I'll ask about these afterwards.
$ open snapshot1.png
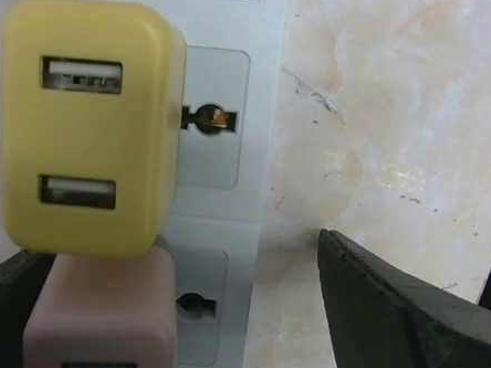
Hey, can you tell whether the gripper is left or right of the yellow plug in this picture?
Right
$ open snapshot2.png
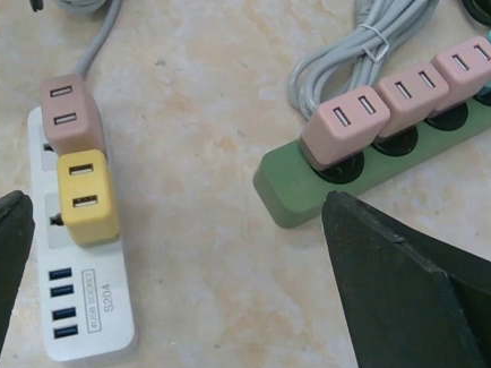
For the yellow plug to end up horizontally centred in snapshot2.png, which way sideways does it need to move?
Right
